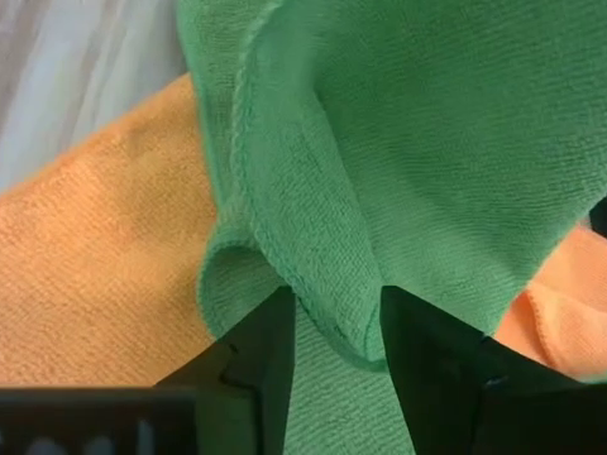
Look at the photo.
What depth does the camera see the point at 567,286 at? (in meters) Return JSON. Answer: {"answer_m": 0.229}
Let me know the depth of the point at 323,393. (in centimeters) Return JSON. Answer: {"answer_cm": 13.8}
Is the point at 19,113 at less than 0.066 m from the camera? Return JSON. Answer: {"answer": false}
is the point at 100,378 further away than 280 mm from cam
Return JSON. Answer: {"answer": false}
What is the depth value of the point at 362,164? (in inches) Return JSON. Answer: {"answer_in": 5.8}
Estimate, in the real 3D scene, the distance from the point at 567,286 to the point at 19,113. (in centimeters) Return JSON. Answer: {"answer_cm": 26.9}
